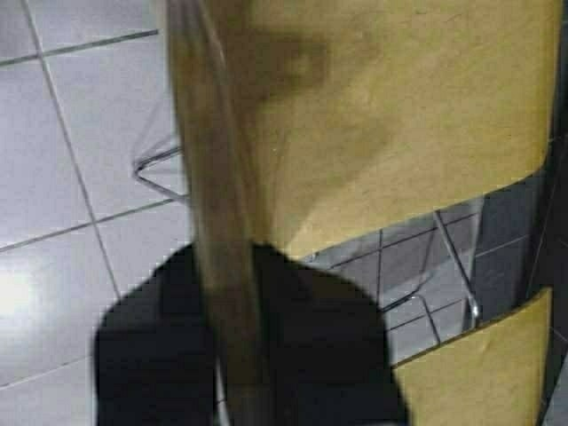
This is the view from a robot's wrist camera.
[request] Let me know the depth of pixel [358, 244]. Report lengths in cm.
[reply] 115 centimetres
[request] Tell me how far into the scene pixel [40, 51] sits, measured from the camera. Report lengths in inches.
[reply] 29 inches
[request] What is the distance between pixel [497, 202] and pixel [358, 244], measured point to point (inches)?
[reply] 14 inches
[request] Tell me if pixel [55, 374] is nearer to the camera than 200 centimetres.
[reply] yep
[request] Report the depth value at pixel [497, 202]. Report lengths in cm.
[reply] 127 centimetres
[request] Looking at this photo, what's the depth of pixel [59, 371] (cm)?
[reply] 97 centimetres
